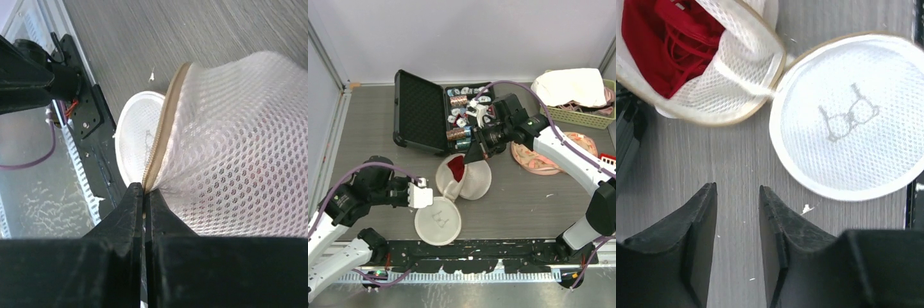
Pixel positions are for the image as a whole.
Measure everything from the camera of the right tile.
how far forward along the gripper's axis is the bag at (738, 77) relative to the finger tips
Measure in inches. Roughly is fine. Leave out the unit.

6

